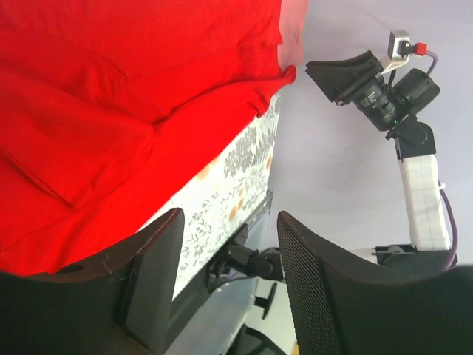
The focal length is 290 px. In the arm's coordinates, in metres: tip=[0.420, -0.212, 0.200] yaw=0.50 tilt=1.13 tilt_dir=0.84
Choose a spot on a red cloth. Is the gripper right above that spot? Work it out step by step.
Red cloth: pixel (126, 92)
Where the gripper would land: (24, 148)
Gap right in the image ≈ 0.111 m
Gap up in the image ≈ 0.013 m
Image right, in the arm's axes = (cos(yaw), sin(yaw)) = (cos(0.50), sin(0.50)) = (0.878, 0.479)
Image up, in the arm's axes = (-sin(yaw), cos(yaw)) = (-0.479, 0.878)
Move = gap right × image right + gap up × image up = 0.111 × (0.878, 0.479) + 0.013 × (-0.479, 0.878) = (0.091, 0.065) m
New position = tip + move = (0.420, -0.212) + (0.091, 0.065) = (0.511, -0.147) m
Length of the move = √(0.091² + 0.065²) = 0.112 m
Lined up (within 0.02 m)? 0.112 ≥ 0.02, so no
